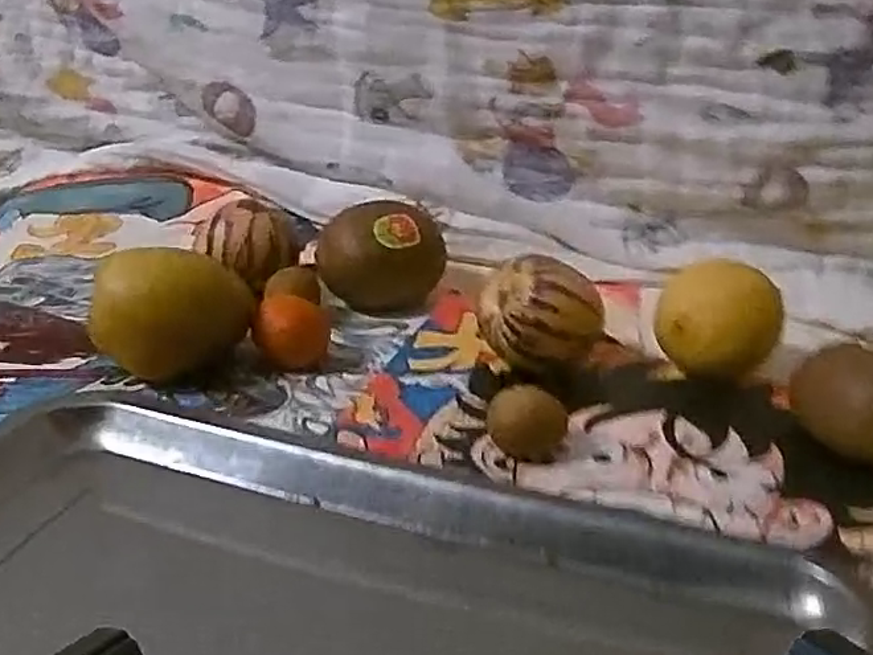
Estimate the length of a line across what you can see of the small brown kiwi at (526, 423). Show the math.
Physical span ≈ 2.9 cm
Opposite edges: (489, 402), (559, 443)
Span in pixels = √((559 − 489)² + (443 − 402)²) = 81 px
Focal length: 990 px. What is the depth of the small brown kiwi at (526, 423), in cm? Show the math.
Depth = focal length × physical span / span in pixels = 990 × 2.9 / 81 = 35.4 cm
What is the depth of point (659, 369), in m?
0.444
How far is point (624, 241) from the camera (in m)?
0.521
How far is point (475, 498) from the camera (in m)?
0.316
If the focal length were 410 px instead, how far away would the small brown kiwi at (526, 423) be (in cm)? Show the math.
Depth = focal length × physical span / span in pixels = 410 × 2.9 / 81 = 14.7 cm
